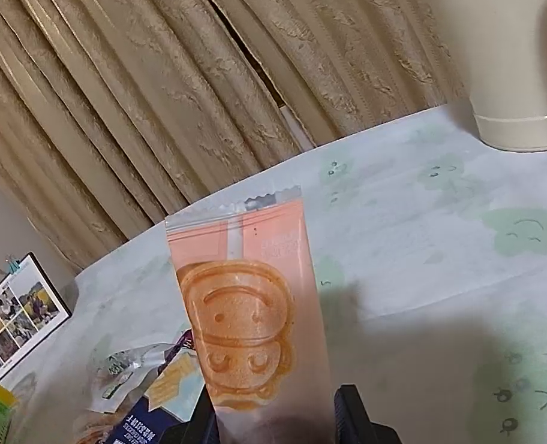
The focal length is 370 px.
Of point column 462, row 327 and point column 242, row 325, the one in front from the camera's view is point column 242, row 325.
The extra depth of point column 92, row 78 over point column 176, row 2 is 12 cm.
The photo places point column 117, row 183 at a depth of 106 cm.
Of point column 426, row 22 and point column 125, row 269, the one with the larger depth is point column 426, row 22.
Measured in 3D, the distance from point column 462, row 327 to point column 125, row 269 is 54 cm.
